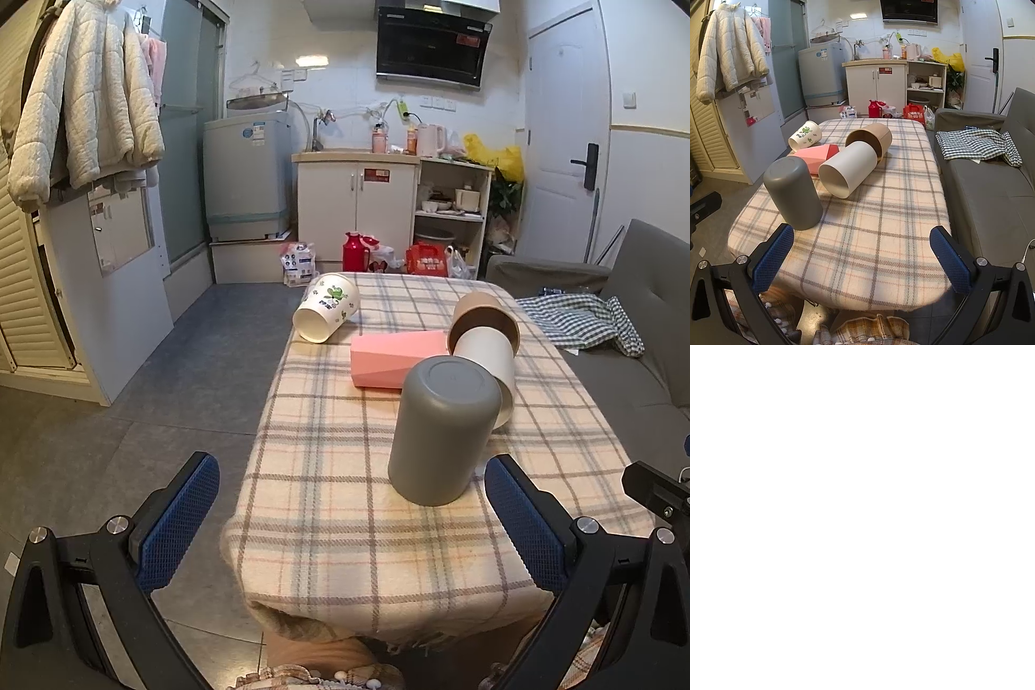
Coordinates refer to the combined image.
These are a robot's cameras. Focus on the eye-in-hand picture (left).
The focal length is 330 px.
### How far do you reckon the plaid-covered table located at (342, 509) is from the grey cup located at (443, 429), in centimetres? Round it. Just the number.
10

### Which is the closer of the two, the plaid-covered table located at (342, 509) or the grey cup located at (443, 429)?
grey cup

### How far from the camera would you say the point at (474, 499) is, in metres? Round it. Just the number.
0.23

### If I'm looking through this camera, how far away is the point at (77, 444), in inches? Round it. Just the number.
32

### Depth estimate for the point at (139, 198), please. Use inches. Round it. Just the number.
44

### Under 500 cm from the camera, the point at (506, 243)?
yes

